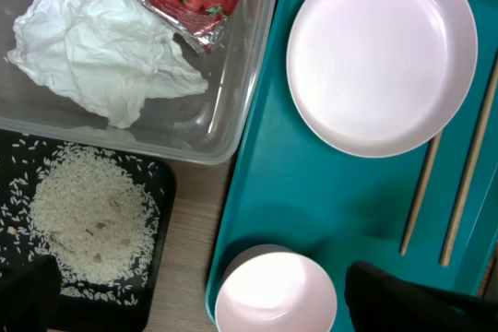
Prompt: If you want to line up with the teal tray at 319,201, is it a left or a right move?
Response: right

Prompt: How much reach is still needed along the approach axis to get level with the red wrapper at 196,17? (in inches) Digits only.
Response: 8.5

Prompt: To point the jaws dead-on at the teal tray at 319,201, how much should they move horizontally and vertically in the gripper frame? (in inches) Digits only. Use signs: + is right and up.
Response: [4.9, -4.1]

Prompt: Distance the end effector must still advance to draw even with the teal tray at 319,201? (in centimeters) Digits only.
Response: 20.4

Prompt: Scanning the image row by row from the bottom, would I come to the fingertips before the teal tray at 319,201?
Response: yes

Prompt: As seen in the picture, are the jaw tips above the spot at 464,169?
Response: no

